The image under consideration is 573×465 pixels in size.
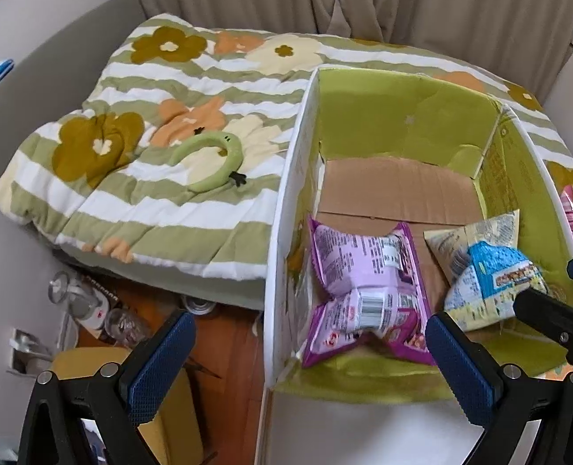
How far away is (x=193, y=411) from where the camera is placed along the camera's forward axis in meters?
0.720

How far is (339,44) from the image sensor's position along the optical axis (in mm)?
877

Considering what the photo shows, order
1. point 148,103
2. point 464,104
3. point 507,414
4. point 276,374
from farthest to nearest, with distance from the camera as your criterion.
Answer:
point 148,103 > point 464,104 > point 276,374 > point 507,414

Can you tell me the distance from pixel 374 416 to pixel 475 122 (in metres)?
0.362

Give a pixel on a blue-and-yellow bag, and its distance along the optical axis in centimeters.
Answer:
[489,270], 18.4 centimeters

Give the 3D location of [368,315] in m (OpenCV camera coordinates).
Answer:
(0.055, 0.056, 0.172)

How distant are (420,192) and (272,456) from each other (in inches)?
13.56

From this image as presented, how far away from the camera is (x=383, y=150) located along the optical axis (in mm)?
332

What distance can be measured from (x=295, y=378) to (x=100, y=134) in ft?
2.624

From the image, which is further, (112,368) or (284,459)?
(284,459)

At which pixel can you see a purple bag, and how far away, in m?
(365, 284), 0.180 m

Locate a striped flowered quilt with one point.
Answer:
(157, 187)

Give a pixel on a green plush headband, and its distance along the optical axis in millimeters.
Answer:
(234, 158), 588 millimeters

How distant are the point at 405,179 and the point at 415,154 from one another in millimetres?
45

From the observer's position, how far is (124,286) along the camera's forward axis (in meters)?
1.033

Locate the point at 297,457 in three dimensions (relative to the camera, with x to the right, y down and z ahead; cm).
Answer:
(0.5, 21.3, 19.2)

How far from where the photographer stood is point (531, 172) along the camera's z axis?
0.195 m

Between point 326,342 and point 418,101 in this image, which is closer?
point 326,342

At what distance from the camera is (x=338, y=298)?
0.189 metres

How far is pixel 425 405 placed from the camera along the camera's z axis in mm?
203

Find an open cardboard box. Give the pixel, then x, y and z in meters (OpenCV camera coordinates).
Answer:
[400,111], at (0.138, -0.151, 0.291)

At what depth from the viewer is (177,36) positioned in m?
0.822
